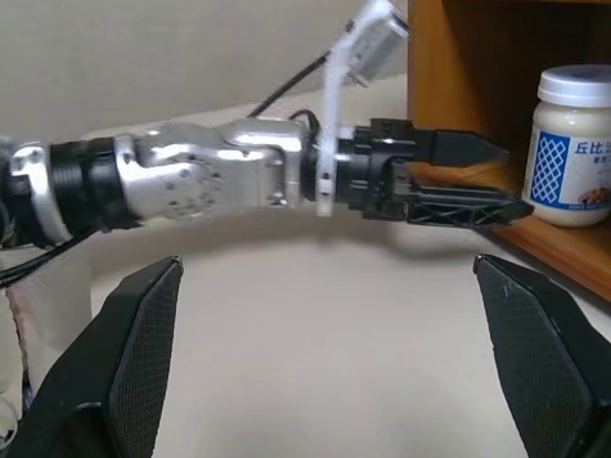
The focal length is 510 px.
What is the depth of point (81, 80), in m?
0.926
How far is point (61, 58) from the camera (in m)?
0.900
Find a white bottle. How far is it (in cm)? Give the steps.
Pixel: (584, 116)
Opposite edges: (566, 225), (593, 65)
Span in pixels = sqrt((593 - 566)**2 + (225 - 65)**2) = 162 px
Real span ~ 9.4 cm
Distance = focal length * real span / span in pixels = 510 * 9.4 / 162 = 29.6 cm
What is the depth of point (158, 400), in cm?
8.9
